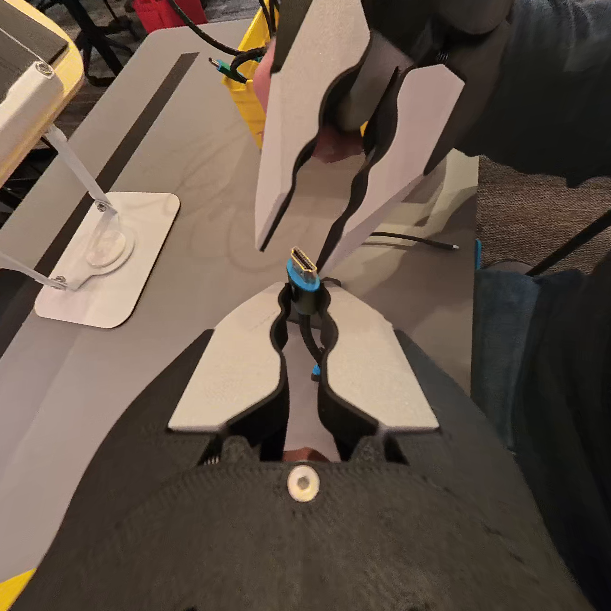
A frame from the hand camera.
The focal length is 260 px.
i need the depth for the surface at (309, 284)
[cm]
Around 11.0 cm.
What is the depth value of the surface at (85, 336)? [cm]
Around 34.0 cm.
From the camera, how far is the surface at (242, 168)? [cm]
Around 41.0 cm.
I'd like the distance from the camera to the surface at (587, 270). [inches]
Around 36.8 in.
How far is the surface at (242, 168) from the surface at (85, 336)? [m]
Around 0.330 m.
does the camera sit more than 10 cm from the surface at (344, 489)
Nope.
